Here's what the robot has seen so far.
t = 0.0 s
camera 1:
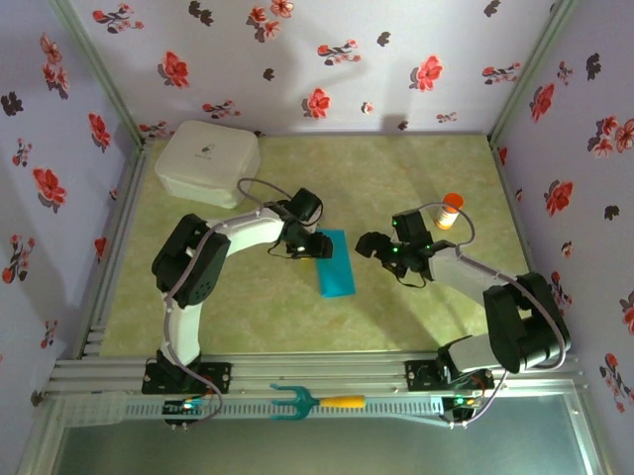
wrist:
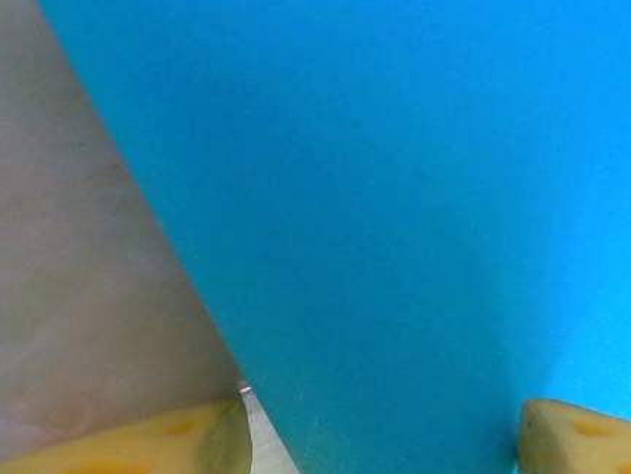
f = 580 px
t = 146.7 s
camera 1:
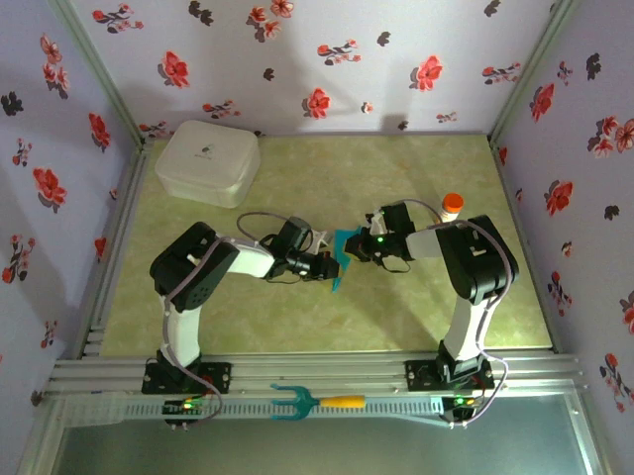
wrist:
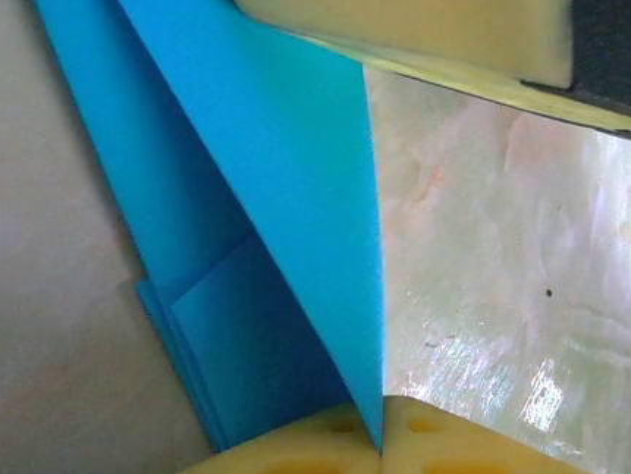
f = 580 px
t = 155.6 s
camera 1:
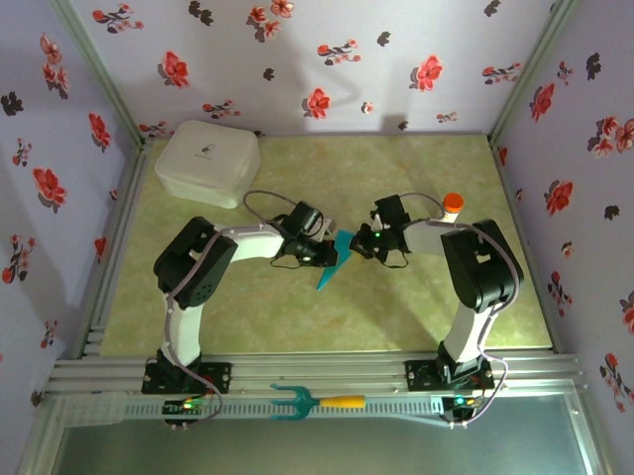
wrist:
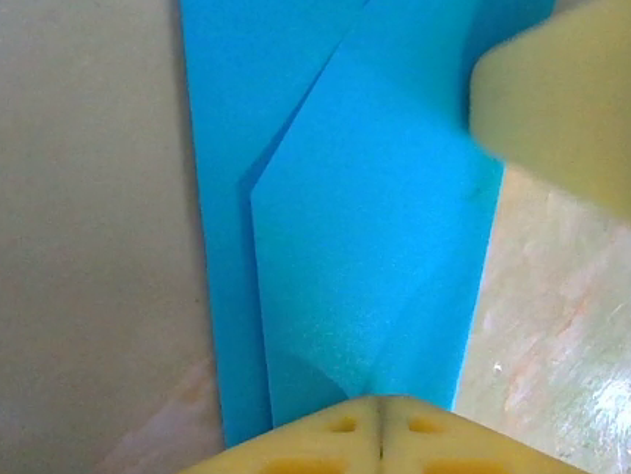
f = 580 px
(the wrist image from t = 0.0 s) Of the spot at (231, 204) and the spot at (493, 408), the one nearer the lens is the spot at (231, 204).
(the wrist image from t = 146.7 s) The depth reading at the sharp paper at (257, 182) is seven centimetres.
